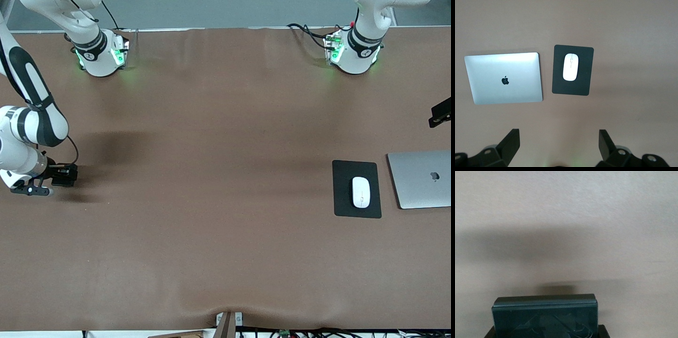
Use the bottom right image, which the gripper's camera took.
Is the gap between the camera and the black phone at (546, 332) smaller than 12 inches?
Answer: yes
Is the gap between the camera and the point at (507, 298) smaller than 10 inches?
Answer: yes
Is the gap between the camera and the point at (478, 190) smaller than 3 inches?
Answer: no
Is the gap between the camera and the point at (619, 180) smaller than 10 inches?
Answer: yes
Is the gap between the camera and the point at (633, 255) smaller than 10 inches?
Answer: yes
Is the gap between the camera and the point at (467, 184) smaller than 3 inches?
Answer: no
